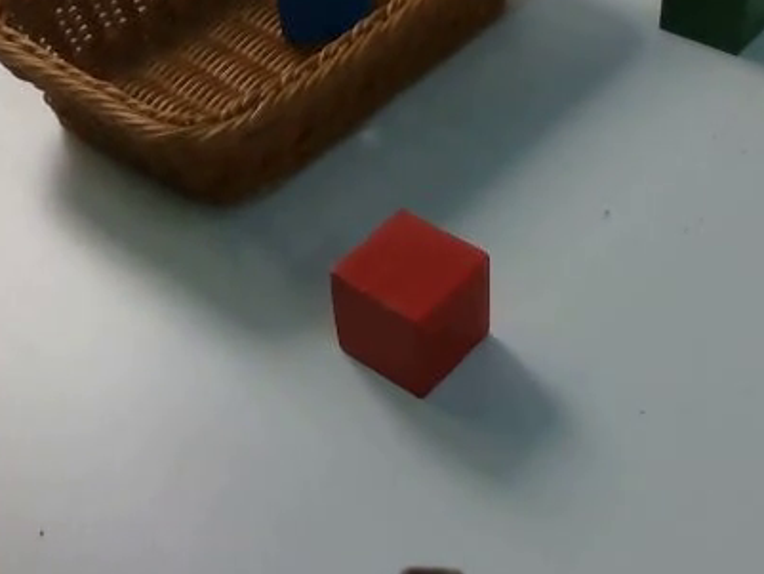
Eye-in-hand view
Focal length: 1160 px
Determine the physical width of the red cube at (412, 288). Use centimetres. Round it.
Probably around 7 cm.

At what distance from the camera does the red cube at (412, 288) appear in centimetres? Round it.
About 49 cm.

